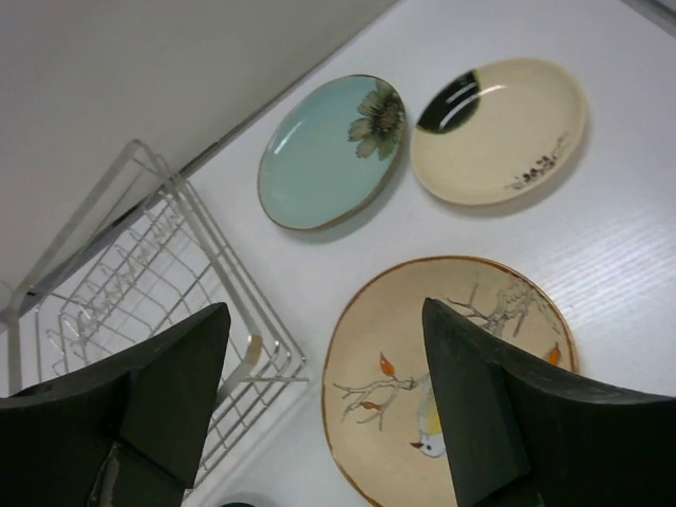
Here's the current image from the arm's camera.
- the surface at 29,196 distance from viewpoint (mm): 660
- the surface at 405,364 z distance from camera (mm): 338
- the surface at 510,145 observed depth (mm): 365
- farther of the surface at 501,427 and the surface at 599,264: surface at 599,264
